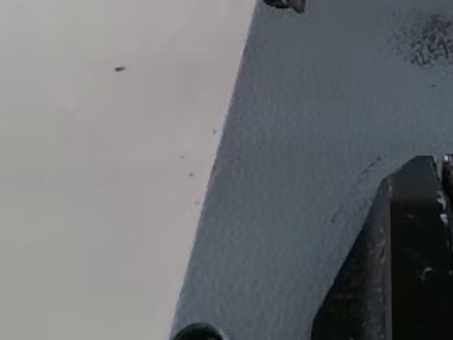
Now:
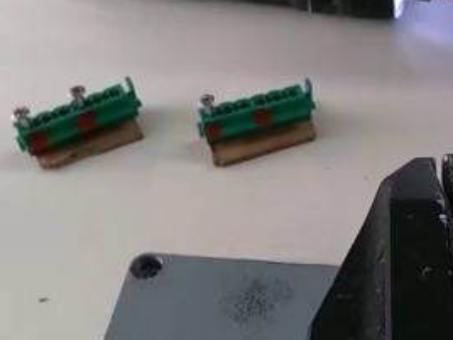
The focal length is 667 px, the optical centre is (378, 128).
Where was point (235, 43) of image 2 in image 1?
out of view
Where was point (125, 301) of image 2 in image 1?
[263, 32]
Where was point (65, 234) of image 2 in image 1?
out of view
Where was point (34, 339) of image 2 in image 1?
[113, 112]
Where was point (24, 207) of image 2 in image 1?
out of view
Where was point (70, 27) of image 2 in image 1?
out of view
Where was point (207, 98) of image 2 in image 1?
out of view
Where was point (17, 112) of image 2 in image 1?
out of view
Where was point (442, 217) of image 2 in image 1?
on the gripper
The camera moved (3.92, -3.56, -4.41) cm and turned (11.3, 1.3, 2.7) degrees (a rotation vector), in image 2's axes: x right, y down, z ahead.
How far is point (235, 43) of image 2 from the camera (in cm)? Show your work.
Same point in image 1: out of view, so can't triangulate
Depth ≈ 32.4 cm
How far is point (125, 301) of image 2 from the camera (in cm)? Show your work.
Same point in image 1: (263, 32)
Lens distortion: small
Without the rotation = (263, 32) rotated by (-11.3, -1.3, -2.7) degrees = (247, 170)
Shift in y = 170 - 301 = -131 px
Pixels from centre = 170 - 128 = 42 px
Depth = (focal length × move down - pixels from centre × move ahead) / shift = (667 × (-3.56) - 42 × (-4.41)) / (-131) = (-2374.52 - (-185.22)) / (-131) = -2189.3 / (-131) = 16.7 cm
